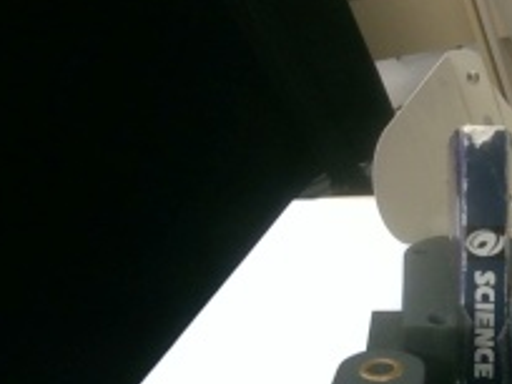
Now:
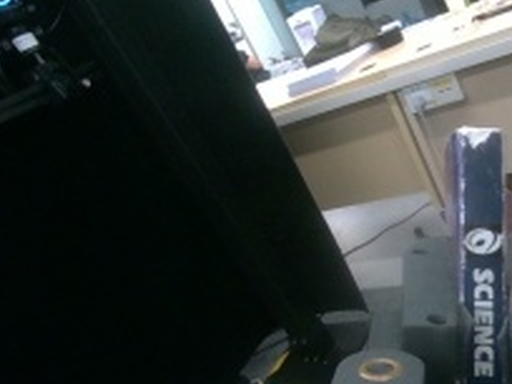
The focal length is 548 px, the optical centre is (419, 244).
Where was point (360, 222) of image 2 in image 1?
[406, 82]
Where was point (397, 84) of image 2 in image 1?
out of view
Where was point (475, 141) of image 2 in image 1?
moved
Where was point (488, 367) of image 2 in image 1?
moved
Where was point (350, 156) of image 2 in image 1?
[400, 2]
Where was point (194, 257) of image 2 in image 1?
[244, 96]
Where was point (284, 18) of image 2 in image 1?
out of view
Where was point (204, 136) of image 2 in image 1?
out of view
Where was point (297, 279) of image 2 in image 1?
[342, 127]
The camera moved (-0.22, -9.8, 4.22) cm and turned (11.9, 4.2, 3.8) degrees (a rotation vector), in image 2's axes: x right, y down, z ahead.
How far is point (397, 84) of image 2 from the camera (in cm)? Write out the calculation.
In image 1: out of view, so can't triangulate
Estimated depth ≈ 155.5 cm
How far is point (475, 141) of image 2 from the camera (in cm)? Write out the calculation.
In image 1: it moved, so can't triangulate
Estimated depth ≈ 8.6 cm
